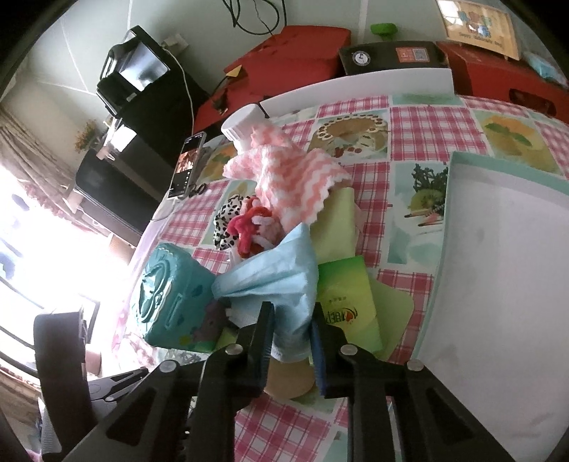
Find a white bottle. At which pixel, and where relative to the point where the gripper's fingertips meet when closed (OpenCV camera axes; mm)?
(241, 124), offset (-50, -170, 69)

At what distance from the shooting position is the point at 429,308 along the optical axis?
0.395 ft

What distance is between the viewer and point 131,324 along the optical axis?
0.991ft

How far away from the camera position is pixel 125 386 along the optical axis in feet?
0.409

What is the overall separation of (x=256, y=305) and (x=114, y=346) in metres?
0.407

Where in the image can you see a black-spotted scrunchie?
[224, 220]

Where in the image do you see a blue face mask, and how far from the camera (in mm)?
[280, 280], 117 mm

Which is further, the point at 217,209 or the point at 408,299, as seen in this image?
the point at 217,209

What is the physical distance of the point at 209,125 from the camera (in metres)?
0.542

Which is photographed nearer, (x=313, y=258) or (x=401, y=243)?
(x=313, y=258)

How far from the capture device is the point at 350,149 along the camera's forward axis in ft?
0.803

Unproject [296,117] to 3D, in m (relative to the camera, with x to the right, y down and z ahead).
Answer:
(0.015, -0.242, 0.344)

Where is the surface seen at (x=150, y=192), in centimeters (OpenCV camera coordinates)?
(-62.0, -26.4, 81.4)

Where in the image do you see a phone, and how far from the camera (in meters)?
(186,166), 0.419 meters

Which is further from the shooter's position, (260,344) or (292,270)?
(292,270)

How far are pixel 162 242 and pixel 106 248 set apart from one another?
5.481 feet

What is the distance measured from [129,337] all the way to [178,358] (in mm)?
162

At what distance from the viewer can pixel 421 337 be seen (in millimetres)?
116

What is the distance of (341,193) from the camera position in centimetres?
16.7

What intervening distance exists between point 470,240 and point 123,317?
52.5 cm

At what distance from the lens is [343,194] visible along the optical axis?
166mm
